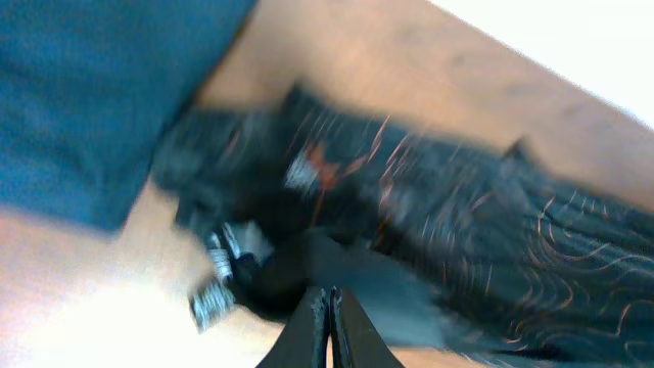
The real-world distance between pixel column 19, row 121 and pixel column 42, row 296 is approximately 5.8 inches.
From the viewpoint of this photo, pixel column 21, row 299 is 10.7 inches away.
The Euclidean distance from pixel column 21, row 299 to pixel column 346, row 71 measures 15.7 inches.
